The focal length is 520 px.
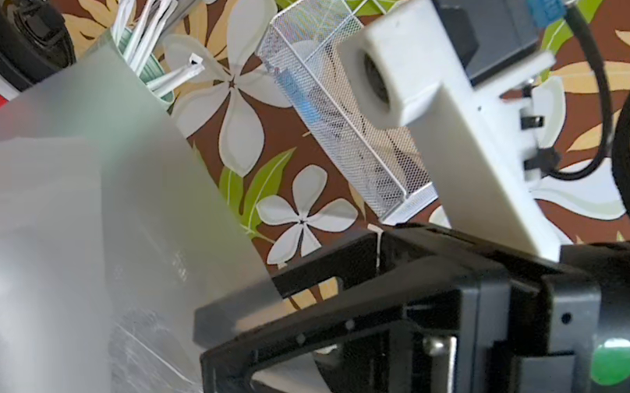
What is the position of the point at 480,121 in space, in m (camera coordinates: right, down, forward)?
(0.046, -0.019, 0.179)

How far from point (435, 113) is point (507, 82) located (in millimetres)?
20

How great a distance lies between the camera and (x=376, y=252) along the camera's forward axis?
21.6cm

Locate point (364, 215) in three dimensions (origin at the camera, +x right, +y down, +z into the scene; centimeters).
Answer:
(6.0, 2.8, 76.7)

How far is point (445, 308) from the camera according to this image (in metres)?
0.158

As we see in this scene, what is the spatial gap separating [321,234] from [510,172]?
605mm

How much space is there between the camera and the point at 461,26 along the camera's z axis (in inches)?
6.86

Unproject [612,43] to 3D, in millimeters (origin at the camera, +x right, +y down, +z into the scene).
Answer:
(316, -152, 719)

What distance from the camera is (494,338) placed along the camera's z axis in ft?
0.519

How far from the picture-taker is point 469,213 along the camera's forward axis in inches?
7.79

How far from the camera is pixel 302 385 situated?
0.589 feet

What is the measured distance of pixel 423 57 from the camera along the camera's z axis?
175 mm

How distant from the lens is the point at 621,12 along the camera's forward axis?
71.9cm

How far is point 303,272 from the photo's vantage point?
0.212 metres

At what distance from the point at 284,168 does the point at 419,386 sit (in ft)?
2.145
